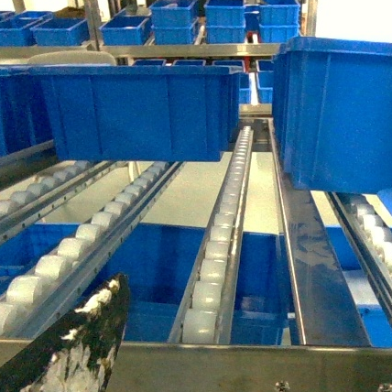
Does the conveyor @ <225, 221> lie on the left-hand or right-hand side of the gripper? left
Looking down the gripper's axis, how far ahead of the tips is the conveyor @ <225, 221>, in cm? 27.6cm
